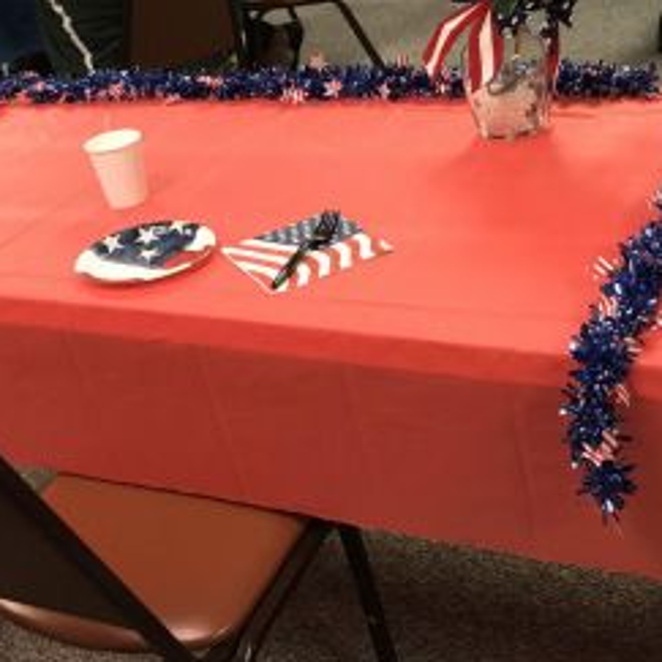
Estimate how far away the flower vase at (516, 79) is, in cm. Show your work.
Edges: (521, 31), (521, 138)
Physical span ≈ 14.3 cm
Span in the image = 138 − 31 = 107 px
Focal length ≈ 1190 px
Depth = focal length × physical span / span in the image = 1190 × 14.3 / 107 = 159.0 cm
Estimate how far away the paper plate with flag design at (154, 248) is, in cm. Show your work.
Edges: (74, 265), (216, 241)
Physical span ≈ 17.3 cm
Span in the image = √((216 − 74)² + (265 − 241)²) = 144 px
Depth = focal length × physical span / span in the image = 1190 × 17.3 / 144 = 143.0 cm
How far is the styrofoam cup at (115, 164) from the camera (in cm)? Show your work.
Edges: (108, 130), (130, 208)
Physical span ≈ 10.8 cm
Span in the image = √((130 − 108)² + (208 − 130)²) = 81 px
Depth = focal length × physical span / span in the image = 1190 × 10.8 / 81 = 158.7 cm
